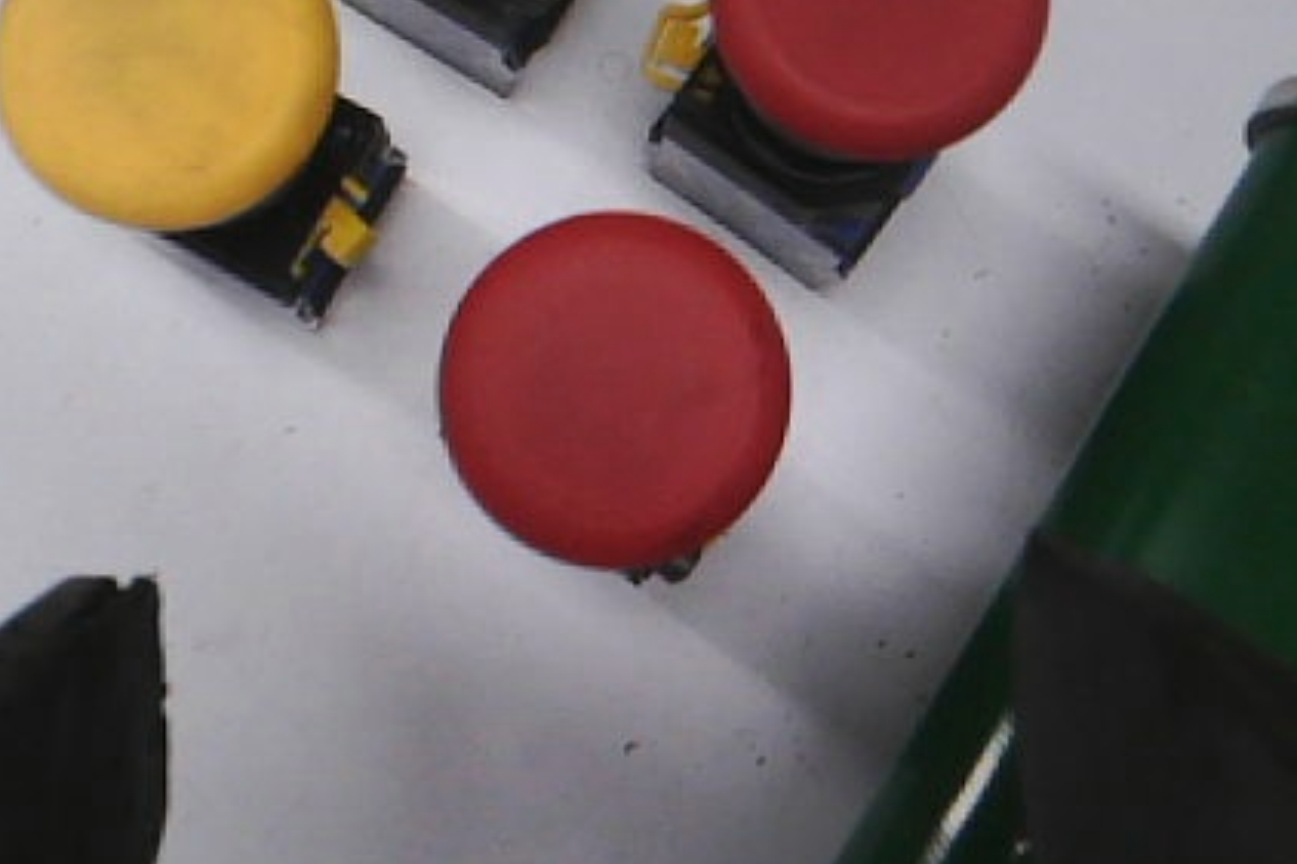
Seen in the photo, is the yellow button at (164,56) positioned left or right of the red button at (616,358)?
left
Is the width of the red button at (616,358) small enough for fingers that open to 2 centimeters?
No.
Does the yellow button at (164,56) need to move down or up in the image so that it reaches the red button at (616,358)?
down
